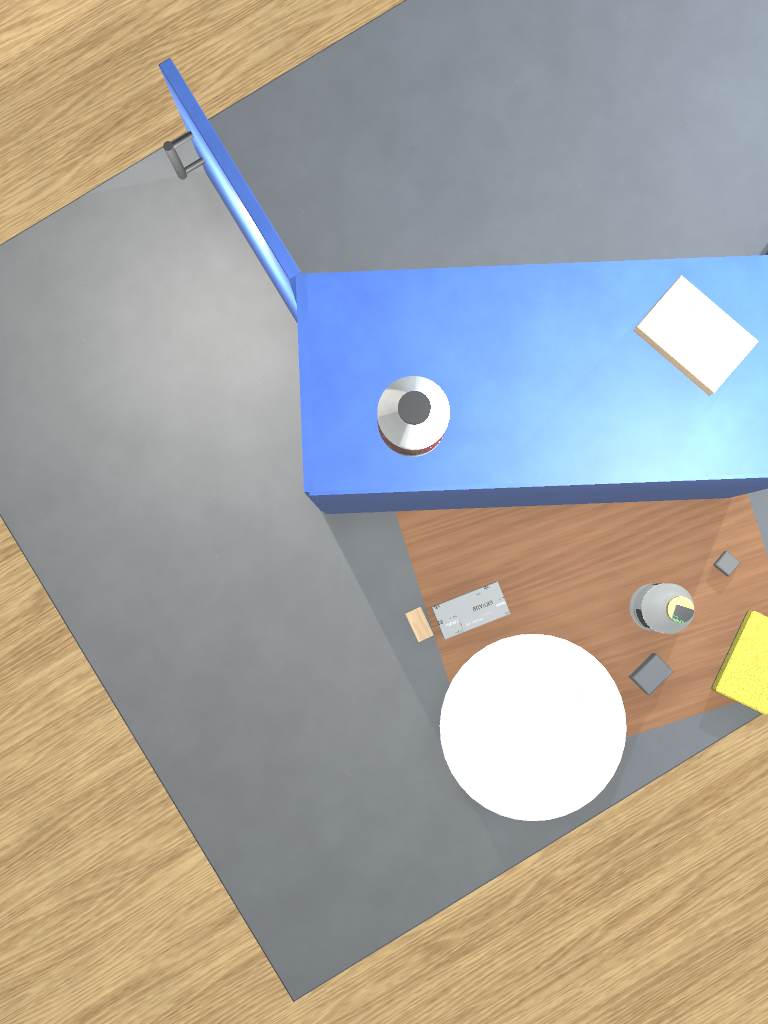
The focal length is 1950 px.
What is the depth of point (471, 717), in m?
2.444
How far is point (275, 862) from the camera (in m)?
2.446
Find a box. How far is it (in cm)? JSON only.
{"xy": [470, 610], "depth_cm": 242.4}
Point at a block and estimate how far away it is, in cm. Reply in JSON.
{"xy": [419, 624], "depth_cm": 244.4}
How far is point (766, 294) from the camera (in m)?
1.945
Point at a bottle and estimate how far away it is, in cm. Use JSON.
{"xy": [413, 416], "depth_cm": 176.9}
